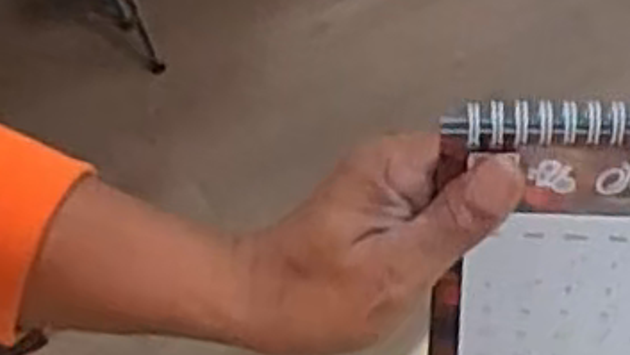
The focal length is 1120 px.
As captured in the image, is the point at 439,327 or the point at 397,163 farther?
the point at 439,327

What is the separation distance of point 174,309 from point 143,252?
0.081ft

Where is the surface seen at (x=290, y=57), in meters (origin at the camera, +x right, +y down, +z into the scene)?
(-0.046, -0.232, 2.220)

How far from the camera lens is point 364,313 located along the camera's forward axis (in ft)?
1.346

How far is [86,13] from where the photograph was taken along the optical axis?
7.176 ft

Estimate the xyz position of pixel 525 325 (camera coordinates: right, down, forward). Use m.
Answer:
(0.089, 0.063, 0.467)

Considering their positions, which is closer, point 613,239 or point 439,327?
point 613,239

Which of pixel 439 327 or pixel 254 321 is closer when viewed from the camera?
pixel 254 321

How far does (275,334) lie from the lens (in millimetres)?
424

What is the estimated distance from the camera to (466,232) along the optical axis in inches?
15.67

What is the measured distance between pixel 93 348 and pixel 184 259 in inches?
47.19

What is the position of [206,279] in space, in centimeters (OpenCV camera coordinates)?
(-4.1, 3.9, 43.2)

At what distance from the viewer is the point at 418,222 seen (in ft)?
1.344

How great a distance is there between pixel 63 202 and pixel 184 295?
0.193ft

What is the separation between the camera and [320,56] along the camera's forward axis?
221.1 cm

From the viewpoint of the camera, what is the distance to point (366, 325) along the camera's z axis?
0.412 meters

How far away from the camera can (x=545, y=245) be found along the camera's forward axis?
432 mm

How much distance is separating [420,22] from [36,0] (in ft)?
2.367

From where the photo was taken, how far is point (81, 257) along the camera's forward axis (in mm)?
441

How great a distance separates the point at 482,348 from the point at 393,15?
174.5 centimetres

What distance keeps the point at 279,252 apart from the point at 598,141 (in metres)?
0.128
